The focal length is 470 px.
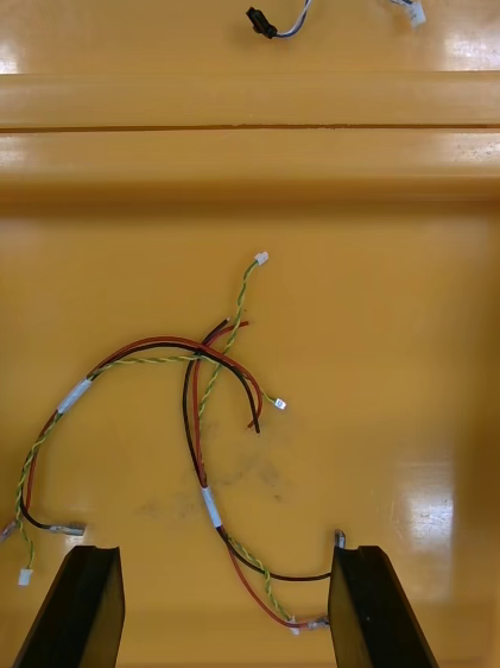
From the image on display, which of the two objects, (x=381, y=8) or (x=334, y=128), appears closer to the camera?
(x=334, y=128)

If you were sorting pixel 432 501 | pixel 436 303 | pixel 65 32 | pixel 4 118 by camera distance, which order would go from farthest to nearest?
pixel 432 501
pixel 436 303
pixel 65 32
pixel 4 118

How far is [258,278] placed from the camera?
21.7cm

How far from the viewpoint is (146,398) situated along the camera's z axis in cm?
22.9

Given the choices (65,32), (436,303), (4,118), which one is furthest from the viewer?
(436,303)

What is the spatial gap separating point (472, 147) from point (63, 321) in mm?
179

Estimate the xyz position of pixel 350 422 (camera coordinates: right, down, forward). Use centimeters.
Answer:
(5.1, 4.5, 23.8)

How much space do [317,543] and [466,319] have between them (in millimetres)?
141

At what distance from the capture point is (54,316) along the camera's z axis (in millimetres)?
216

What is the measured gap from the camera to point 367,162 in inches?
5.73

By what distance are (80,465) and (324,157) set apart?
18.8cm

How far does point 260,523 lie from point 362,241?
0.154m

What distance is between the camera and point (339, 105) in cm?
14.1

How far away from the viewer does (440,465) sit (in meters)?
0.247

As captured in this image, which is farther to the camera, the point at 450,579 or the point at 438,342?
the point at 450,579

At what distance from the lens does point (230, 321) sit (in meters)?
0.221

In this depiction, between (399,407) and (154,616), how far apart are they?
181mm

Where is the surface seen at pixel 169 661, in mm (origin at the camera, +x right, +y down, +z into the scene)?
(-48, 193, 273)

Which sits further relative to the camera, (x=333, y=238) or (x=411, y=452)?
(x=411, y=452)

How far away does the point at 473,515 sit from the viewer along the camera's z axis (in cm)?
25.6

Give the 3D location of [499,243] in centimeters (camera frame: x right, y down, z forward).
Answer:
(11.5, -4.2, 21.9)

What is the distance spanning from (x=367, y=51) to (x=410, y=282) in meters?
0.100

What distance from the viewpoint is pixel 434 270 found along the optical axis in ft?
0.724
